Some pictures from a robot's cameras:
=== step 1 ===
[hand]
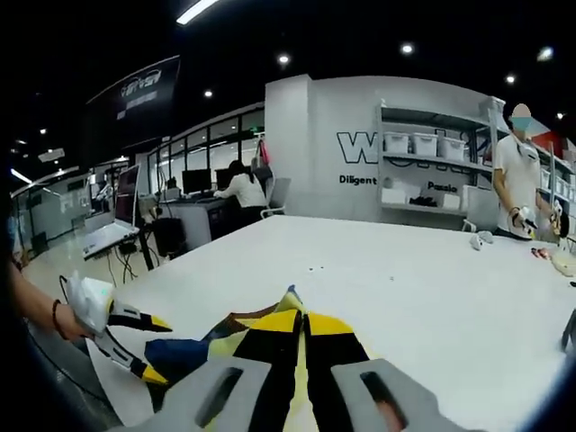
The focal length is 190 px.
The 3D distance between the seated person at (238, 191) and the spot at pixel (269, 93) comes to 175 cm.
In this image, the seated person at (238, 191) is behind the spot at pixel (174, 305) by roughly 178 cm.
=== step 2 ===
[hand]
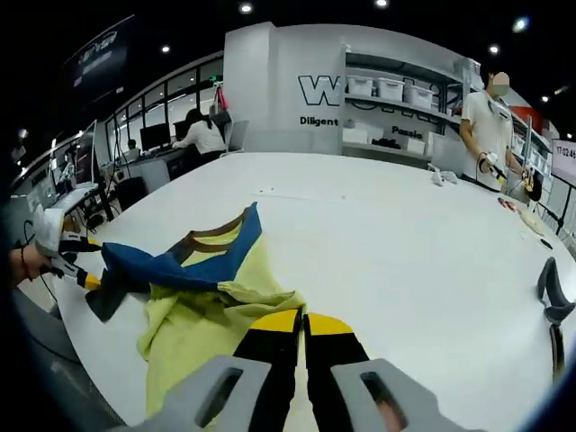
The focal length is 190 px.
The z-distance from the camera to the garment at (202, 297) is 20 cm.
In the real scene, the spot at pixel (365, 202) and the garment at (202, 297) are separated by 43 cm, point to point.
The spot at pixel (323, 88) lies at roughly 210 cm from the camera.
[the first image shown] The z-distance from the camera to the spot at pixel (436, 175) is 208 cm.
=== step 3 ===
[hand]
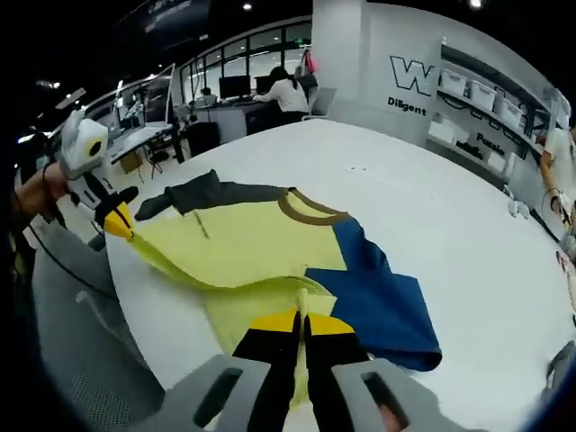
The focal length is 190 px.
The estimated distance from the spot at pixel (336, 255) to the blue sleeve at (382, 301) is 10 cm.
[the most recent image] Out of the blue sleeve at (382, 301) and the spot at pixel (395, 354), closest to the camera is the spot at pixel (395, 354).
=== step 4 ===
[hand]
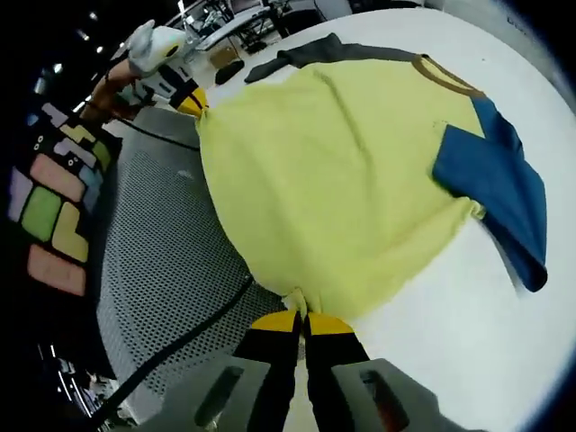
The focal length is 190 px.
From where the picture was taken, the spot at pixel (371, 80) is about 20 cm away.
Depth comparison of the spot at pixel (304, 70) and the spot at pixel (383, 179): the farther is the spot at pixel (304, 70).
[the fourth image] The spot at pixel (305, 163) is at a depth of 19 cm.
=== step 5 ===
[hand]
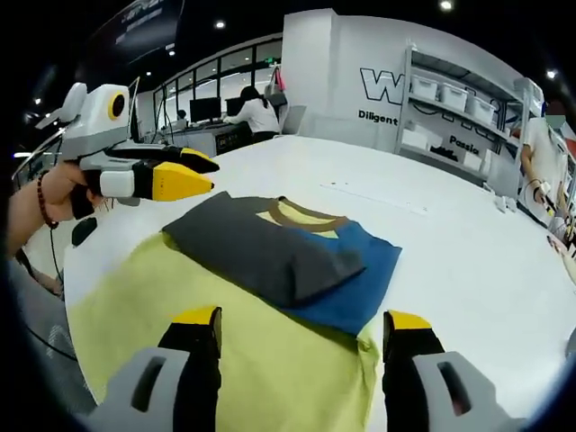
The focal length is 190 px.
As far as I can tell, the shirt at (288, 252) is 24 cm from the camera.
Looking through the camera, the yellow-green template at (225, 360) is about 13 cm away.
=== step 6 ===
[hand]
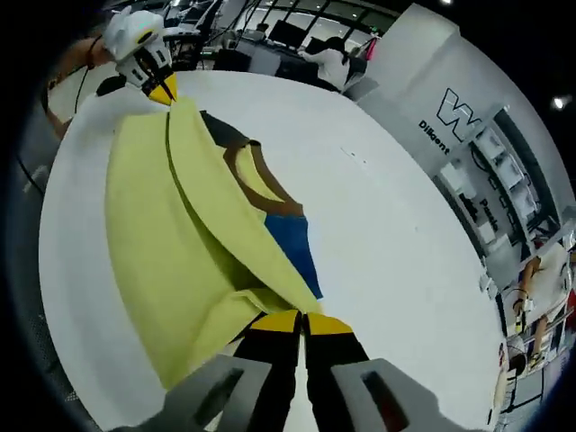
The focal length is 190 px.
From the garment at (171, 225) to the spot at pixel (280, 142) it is 23 cm.
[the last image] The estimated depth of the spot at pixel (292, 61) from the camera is 148 cm.
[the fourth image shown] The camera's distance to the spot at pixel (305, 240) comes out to 16 cm.
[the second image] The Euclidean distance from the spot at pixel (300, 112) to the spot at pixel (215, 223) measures 252 cm.
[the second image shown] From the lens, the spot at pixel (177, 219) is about 40 cm away.
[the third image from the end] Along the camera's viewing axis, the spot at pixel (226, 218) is 19 cm out.
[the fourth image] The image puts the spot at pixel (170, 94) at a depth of 19 cm.
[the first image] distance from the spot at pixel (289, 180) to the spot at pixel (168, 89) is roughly 178 cm
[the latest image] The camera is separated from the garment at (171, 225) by 15 cm.
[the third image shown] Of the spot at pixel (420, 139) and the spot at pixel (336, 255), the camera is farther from the spot at pixel (420, 139).
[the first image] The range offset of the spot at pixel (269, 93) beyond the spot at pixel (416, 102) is 56 cm.
